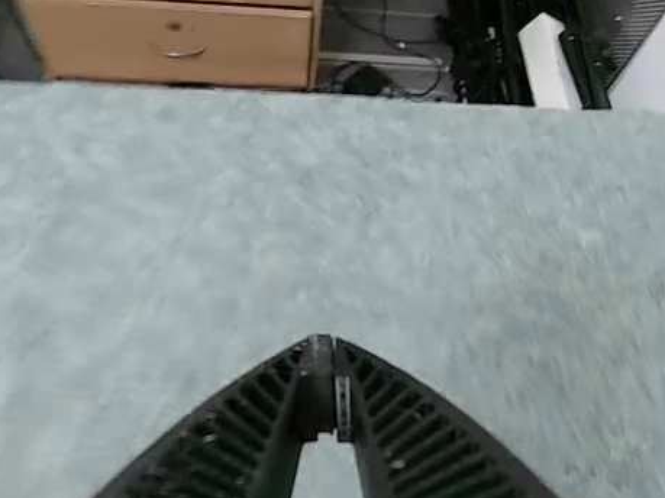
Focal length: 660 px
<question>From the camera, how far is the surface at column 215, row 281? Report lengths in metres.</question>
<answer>0.405 meters</answer>
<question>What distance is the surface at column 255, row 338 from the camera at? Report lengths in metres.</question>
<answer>0.388 meters</answer>
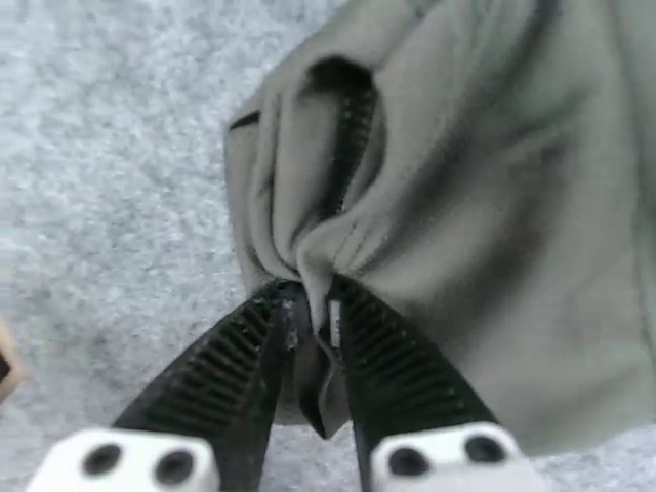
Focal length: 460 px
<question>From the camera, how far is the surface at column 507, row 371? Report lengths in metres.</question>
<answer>0.126 meters</answer>
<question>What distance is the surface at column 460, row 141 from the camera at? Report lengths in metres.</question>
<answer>0.103 meters</answer>
